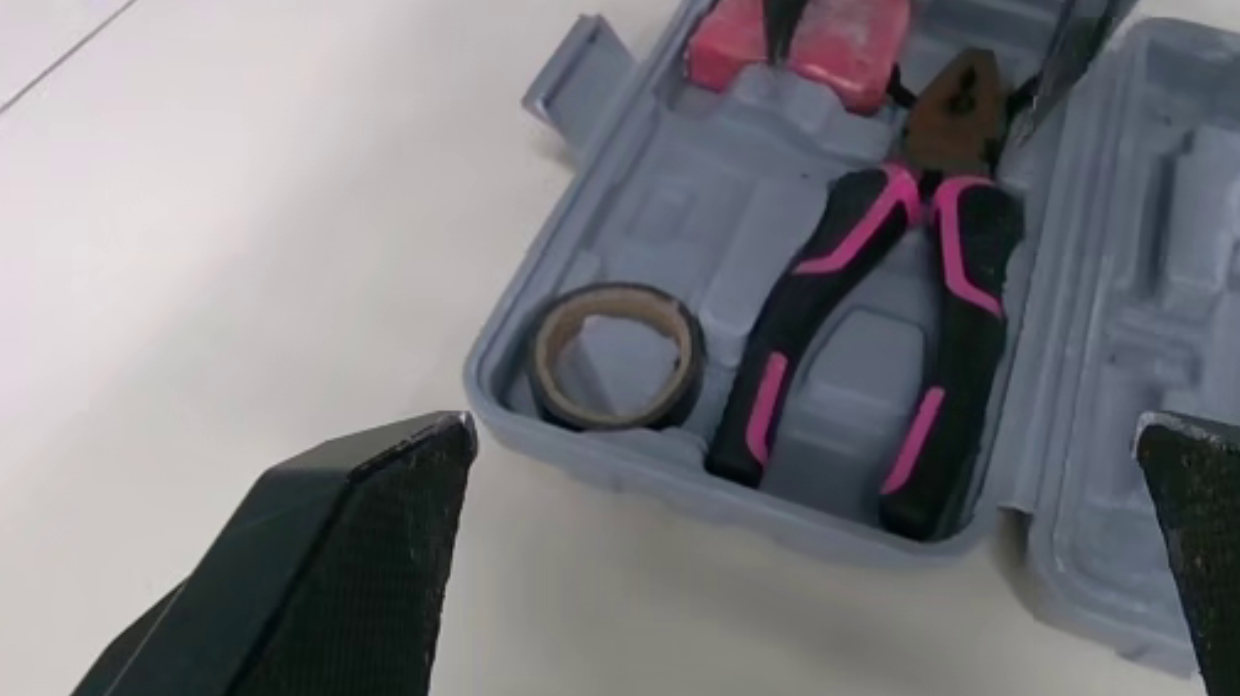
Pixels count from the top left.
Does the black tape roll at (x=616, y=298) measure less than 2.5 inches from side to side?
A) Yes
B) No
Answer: A
